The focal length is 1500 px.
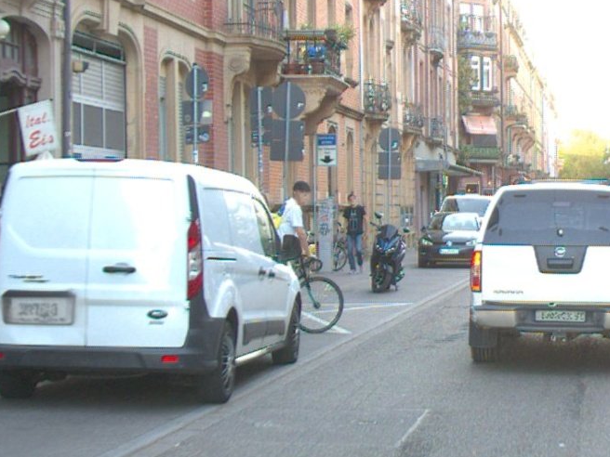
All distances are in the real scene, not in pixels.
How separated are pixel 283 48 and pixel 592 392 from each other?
18013 mm

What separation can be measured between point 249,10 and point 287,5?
4.09 meters

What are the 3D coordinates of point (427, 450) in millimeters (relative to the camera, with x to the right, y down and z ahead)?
(777, 1352, 9606)

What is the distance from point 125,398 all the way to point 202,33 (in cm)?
1570

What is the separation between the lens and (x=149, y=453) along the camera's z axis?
31.7 feet

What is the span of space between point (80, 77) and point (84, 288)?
11.0 meters

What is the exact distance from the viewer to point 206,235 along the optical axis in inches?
455

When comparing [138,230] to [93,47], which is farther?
[93,47]

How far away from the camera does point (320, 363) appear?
1501 cm

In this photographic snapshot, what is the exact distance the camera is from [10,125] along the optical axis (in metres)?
20.2

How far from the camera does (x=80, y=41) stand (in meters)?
22.7

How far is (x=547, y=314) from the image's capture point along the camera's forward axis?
13.9 m

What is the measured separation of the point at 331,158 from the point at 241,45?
8005mm

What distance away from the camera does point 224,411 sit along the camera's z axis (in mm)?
11566

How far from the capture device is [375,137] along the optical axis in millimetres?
46662

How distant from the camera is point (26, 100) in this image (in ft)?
65.4

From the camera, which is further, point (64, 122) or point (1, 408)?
point (64, 122)

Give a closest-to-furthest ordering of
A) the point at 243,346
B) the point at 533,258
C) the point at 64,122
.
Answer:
the point at 243,346
the point at 533,258
the point at 64,122

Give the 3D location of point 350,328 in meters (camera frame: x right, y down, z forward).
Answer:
(0.58, 1.22, 19.26)

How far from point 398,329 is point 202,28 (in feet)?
31.6

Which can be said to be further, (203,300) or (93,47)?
(93,47)

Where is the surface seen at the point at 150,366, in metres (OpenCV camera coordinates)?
(-1.12, 0.96, 11.25)

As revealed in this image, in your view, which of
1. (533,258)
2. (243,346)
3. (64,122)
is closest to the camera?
(243,346)
